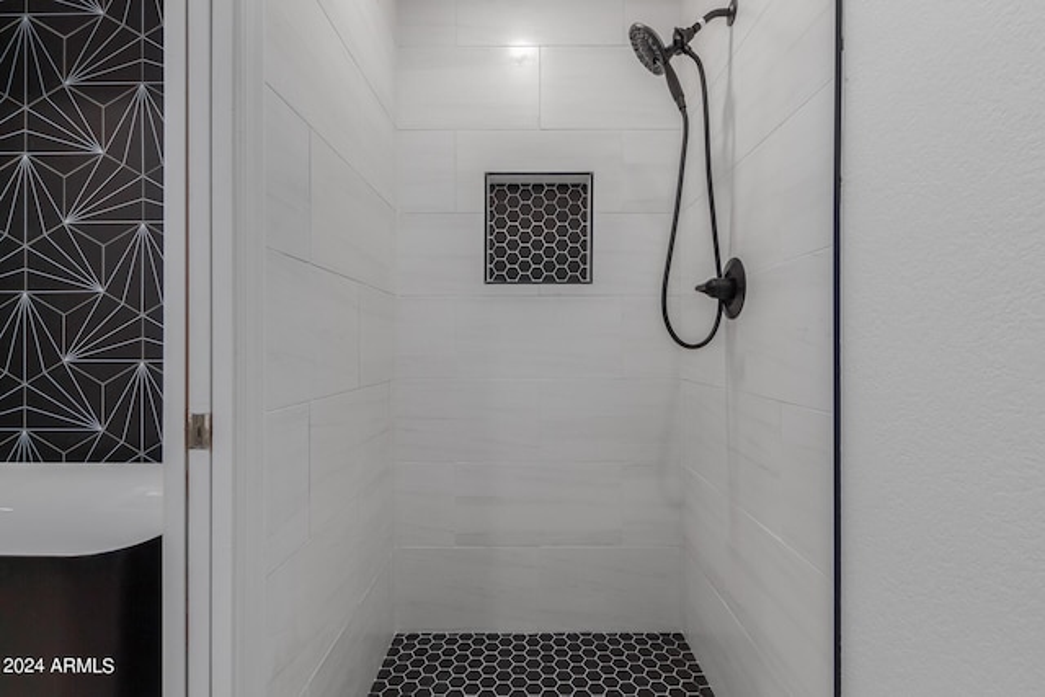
Give an estimate of the overall length of the shower head at pixel (657, 59). (Unit: feet) Digits only.
Answer: 0.8
The shower head at pixel (657, 59) — depth, in feet? Digits only.
Answer: 6.4
